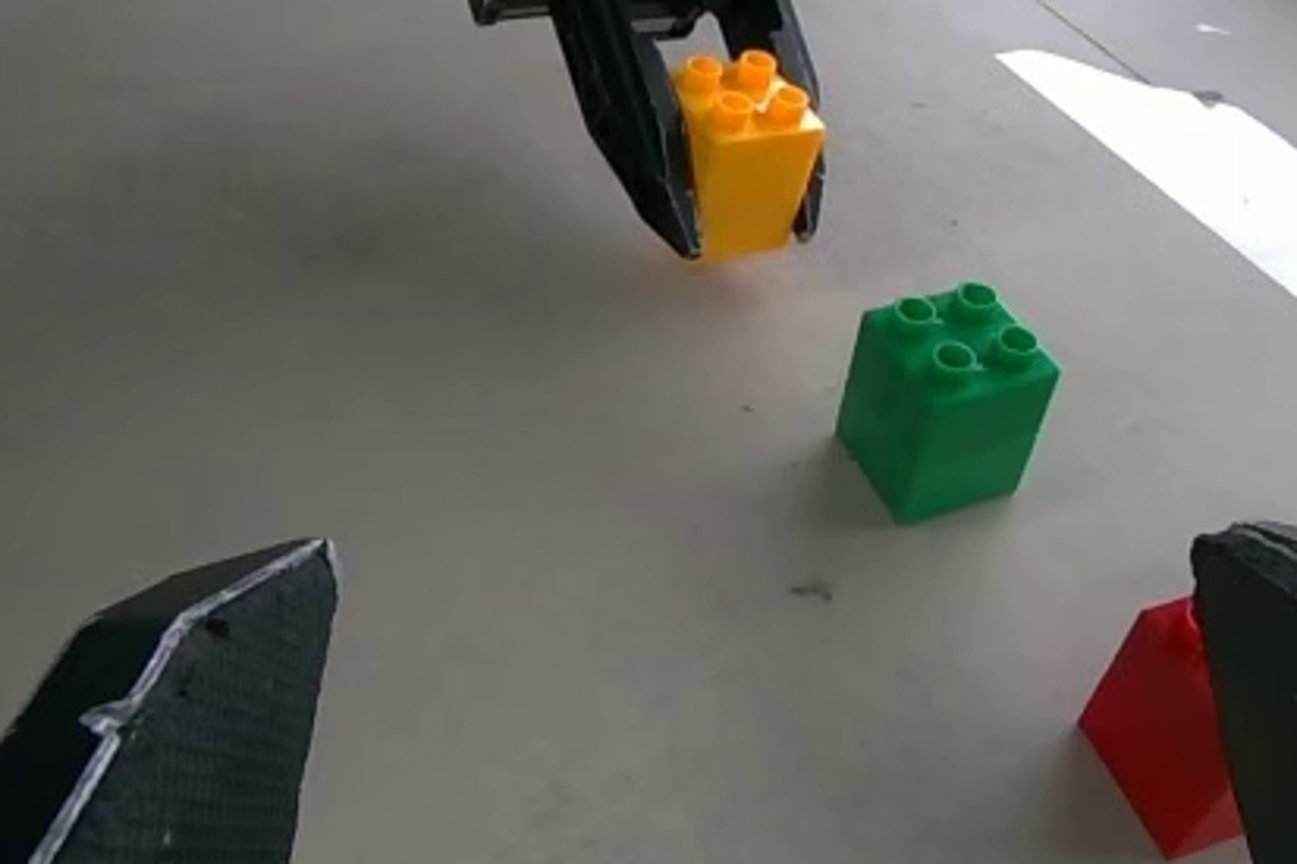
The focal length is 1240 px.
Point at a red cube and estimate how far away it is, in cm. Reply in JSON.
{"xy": [1154, 717], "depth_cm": 21.0}
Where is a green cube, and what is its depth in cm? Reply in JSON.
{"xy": [949, 375], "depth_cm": 24.0}
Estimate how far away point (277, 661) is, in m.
0.089
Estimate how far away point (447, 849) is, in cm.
20.7
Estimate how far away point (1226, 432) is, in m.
0.284
